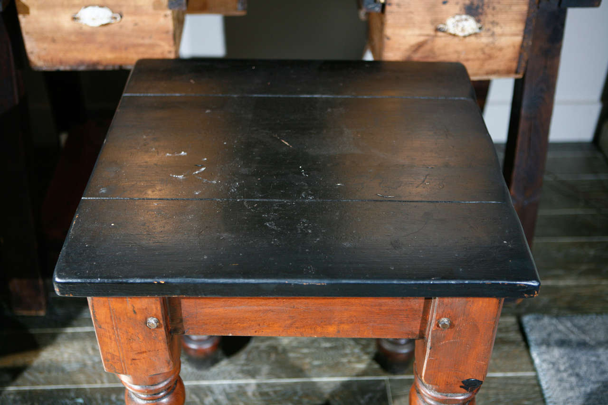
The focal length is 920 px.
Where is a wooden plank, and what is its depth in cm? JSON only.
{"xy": [295, 250], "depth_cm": 77.8}
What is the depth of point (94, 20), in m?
1.063
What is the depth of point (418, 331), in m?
0.822
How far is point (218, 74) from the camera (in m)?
1.024
